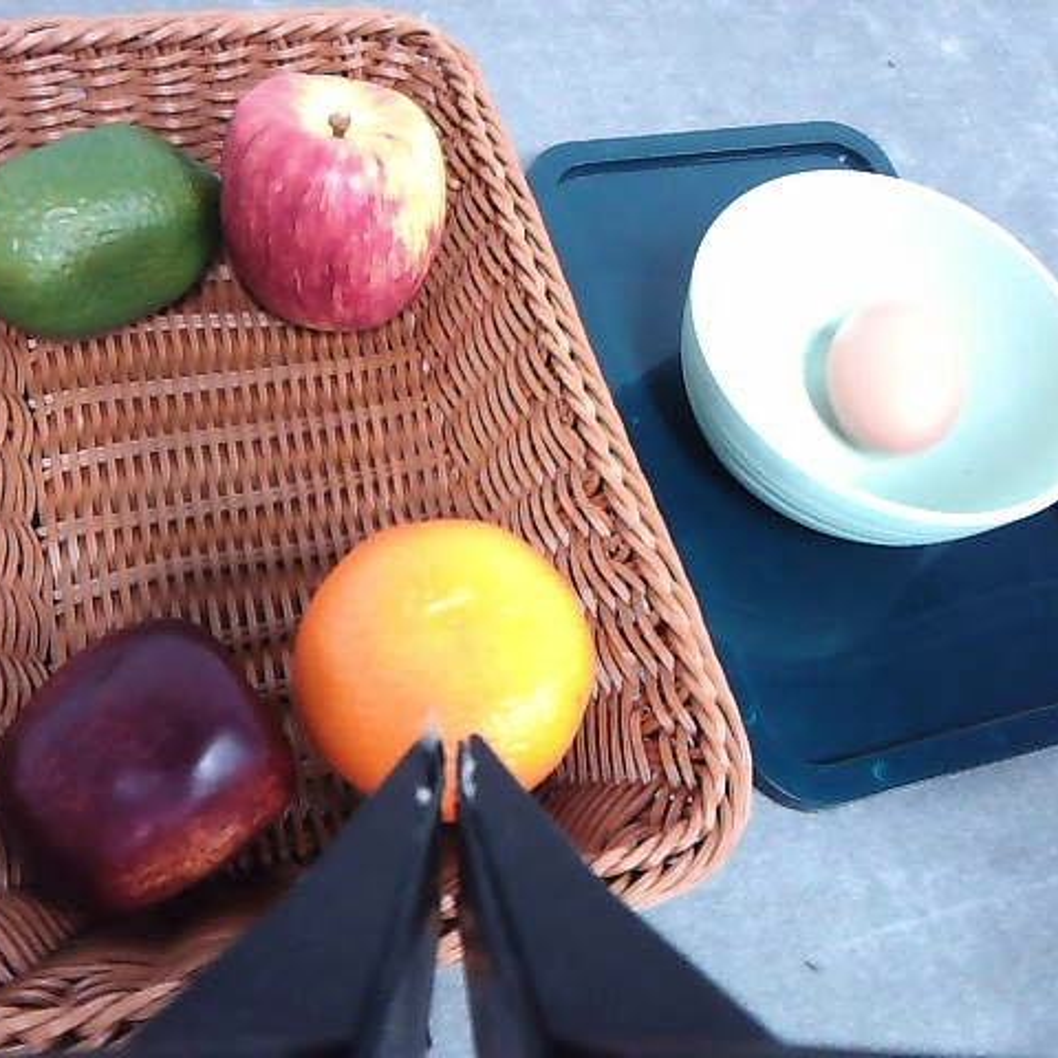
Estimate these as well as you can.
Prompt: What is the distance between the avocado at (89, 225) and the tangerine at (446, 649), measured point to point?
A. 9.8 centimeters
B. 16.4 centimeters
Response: B

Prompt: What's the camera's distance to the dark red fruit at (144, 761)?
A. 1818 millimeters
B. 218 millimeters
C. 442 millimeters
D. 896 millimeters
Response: B

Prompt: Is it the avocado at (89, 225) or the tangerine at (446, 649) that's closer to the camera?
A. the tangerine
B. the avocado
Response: A

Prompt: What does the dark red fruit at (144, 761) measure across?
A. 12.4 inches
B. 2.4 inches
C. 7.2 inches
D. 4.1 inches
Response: B

